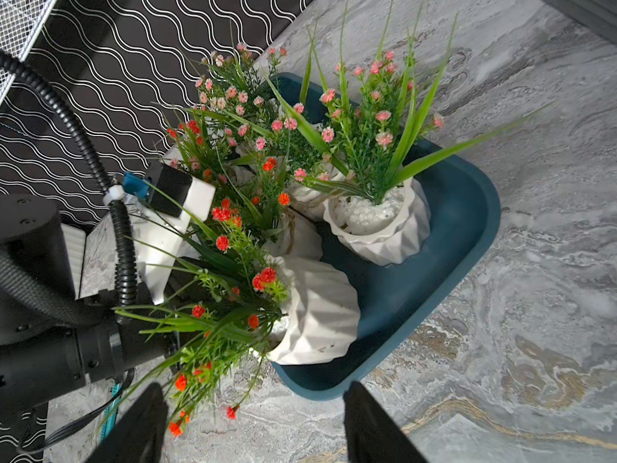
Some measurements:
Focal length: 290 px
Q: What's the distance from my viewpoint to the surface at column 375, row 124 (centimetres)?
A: 24.2
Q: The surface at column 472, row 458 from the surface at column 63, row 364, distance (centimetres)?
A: 32.2
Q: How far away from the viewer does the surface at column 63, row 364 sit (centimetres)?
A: 16.4
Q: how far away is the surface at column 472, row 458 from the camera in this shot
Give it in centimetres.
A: 26.8
